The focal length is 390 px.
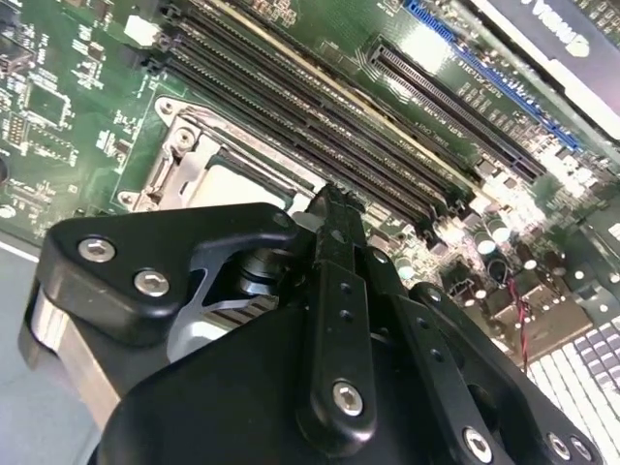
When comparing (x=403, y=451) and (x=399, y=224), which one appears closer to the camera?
(x=403, y=451)

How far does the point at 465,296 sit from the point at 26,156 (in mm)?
232

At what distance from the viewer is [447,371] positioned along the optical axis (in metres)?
0.079

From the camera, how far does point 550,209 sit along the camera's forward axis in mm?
182

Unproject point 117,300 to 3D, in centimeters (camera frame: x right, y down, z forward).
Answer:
(-3.2, 1.2, 6.4)

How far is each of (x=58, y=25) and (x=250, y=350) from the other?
0.500 ft

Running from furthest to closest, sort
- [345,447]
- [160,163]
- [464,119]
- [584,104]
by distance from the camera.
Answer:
[160,163] → [464,119] → [584,104] → [345,447]

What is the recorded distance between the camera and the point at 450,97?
14.6 cm

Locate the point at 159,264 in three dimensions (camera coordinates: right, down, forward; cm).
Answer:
(-2.9, 0.7, 7.4)

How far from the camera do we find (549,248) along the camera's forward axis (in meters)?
0.195

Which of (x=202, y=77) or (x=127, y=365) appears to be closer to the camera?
(x=127, y=365)

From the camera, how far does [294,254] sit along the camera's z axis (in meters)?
0.109

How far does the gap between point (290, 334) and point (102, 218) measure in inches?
1.77

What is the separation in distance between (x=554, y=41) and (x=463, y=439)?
0.080m

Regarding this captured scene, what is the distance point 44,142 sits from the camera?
177 millimetres

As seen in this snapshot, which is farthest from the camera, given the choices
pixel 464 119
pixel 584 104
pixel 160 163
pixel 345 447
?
pixel 160 163

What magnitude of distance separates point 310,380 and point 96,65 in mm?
156

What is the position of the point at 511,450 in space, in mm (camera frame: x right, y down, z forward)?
(43, 47, 80)

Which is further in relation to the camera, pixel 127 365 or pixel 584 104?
pixel 584 104

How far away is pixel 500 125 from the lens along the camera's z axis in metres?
0.159

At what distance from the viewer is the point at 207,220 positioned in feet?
0.310

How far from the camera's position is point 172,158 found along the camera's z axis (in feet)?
0.564

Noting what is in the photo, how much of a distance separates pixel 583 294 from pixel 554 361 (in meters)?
0.035
